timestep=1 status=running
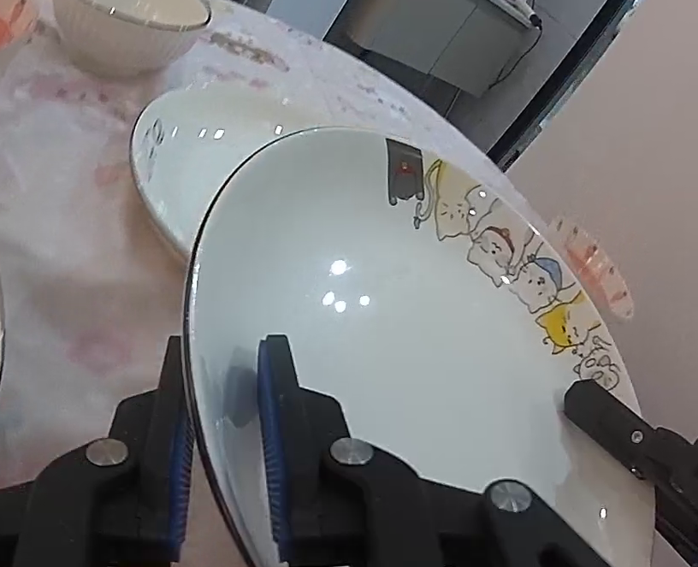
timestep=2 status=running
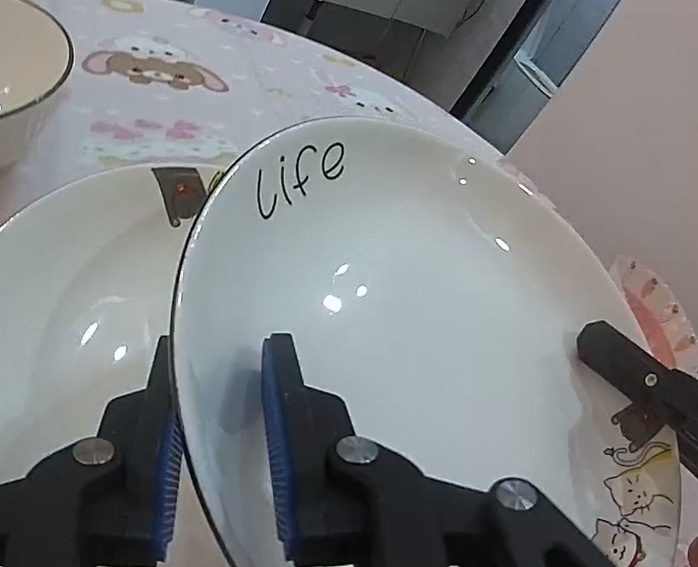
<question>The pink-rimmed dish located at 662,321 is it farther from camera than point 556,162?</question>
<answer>no</answer>
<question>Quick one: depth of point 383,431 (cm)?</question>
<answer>16.2 centimetres</answer>
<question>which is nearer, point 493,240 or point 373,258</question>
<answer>point 373,258</answer>
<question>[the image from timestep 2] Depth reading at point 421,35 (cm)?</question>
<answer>215.0 centimetres</answer>
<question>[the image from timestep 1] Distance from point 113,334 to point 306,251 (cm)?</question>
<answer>10.5 centimetres</answer>
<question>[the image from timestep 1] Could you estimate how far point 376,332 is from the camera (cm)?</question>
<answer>18.3 centimetres</answer>
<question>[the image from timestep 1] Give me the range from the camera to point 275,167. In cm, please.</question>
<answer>15.4 centimetres</answer>
